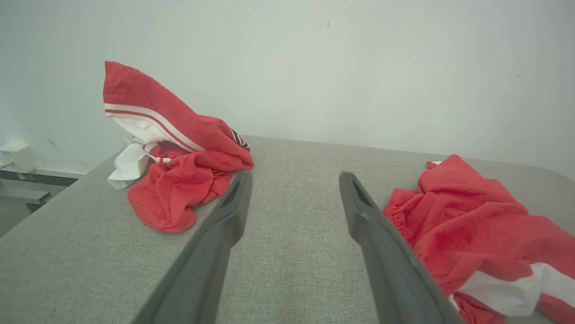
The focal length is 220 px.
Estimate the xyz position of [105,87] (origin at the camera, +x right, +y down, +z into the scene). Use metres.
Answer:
(-0.206, -0.096, 0.241)

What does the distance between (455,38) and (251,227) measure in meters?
0.711

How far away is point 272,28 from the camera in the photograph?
1.809ft

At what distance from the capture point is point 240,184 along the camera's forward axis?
97mm

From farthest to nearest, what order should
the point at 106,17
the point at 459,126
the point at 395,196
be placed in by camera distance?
1. the point at 459,126
2. the point at 106,17
3. the point at 395,196

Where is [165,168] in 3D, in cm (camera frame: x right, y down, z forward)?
(-15.5, -0.5, 27.7)

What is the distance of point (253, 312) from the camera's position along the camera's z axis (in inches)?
7.24

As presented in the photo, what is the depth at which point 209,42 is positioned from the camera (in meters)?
0.568

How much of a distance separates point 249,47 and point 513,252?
640 mm

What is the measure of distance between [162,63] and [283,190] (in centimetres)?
55.2

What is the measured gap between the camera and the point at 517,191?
0.372 meters

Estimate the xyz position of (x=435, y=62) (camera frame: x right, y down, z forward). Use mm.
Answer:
(412, -300, 578)

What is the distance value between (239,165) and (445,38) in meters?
0.642

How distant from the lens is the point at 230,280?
0.668 ft

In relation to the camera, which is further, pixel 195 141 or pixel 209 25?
pixel 209 25

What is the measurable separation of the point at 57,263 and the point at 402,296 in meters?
0.303

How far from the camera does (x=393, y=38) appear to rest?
55.4 centimetres

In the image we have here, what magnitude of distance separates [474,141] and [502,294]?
2.338 feet

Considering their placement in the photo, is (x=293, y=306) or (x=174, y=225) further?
(x=174, y=225)

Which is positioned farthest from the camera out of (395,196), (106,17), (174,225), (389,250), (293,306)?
(106,17)

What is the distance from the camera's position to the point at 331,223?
0.869ft

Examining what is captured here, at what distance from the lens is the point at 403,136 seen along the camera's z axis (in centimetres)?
68.0

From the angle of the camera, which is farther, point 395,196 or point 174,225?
point 395,196
